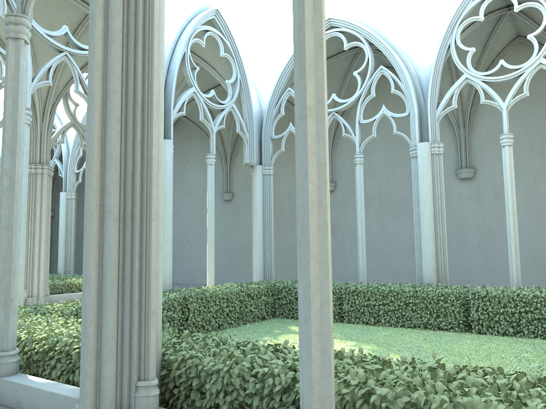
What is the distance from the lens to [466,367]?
3.08 meters

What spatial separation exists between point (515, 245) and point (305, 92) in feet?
28.0

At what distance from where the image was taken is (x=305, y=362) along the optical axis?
8.41 ft

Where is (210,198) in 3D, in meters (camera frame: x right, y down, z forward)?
(-1.51, -0.14, 11.41)

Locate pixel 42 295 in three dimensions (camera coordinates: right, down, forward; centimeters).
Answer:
(-597, 235, 1225)

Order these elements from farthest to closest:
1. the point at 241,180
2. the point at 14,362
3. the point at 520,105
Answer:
1. the point at 241,180
2. the point at 520,105
3. the point at 14,362

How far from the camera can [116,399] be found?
329 centimetres

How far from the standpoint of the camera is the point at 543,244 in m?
13.0

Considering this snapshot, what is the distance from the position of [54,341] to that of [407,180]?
41.5ft

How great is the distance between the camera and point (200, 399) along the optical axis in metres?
3.51

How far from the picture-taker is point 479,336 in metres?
8.70

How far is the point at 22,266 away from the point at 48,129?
6509 mm

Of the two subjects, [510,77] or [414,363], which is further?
[510,77]

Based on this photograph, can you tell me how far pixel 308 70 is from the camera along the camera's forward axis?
2709mm

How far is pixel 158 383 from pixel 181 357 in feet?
0.97

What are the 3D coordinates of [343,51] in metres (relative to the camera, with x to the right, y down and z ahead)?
(2.11, -4.57, 14.09)

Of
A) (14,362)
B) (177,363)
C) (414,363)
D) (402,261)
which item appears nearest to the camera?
(414,363)

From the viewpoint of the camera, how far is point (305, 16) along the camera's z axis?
2735mm

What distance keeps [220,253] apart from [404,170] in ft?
26.9

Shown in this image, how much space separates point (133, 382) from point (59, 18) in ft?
36.4

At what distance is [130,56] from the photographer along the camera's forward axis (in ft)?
11.6

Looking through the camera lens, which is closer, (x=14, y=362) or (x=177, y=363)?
(x=177, y=363)

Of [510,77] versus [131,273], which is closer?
[131,273]
